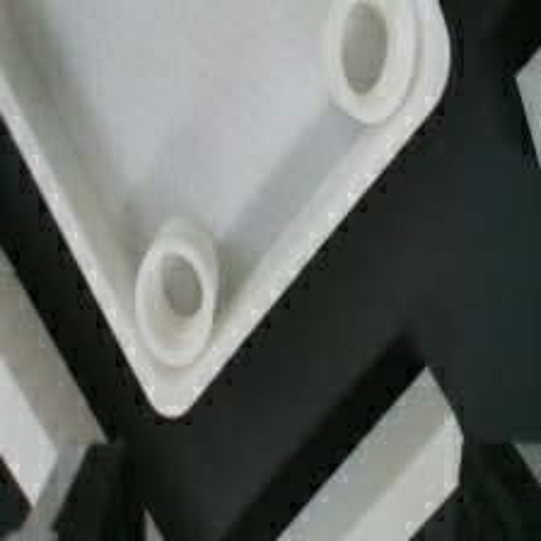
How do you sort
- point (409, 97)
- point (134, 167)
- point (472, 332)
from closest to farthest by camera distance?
1. point (409, 97)
2. point (134, 167)
3. point (472, 332)

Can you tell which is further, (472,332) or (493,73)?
(472,332)

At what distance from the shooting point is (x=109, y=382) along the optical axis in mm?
199

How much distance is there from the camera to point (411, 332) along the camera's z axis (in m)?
0.20

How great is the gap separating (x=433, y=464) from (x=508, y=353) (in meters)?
0.06

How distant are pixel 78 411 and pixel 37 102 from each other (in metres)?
0.08

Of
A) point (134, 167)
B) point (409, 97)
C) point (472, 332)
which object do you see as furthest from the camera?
point (472, 332)

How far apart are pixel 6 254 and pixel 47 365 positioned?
0.04 metres

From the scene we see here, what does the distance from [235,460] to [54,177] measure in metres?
0.12

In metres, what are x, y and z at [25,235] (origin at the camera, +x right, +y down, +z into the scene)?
(-0.120, -0.008, 0.184)

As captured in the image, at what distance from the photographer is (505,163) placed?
0.19 m

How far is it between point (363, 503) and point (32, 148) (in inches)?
6.94

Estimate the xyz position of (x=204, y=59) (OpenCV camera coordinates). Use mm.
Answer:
(-32, -53, 175)

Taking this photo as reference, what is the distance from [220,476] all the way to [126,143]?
11.0 cm

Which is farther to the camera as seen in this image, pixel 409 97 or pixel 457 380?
pixel 457 380

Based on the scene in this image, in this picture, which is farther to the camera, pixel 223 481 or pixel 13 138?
pixel 223 481

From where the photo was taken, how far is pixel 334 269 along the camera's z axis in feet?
0.64

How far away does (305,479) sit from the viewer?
0.21 metres

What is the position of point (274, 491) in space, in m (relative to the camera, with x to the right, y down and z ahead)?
(0.000, 0.071, 0.214)

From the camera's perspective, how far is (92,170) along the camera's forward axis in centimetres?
18.1

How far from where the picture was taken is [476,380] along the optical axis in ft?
0.69

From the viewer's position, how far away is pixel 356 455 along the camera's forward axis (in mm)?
199

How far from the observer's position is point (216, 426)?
20.6cm
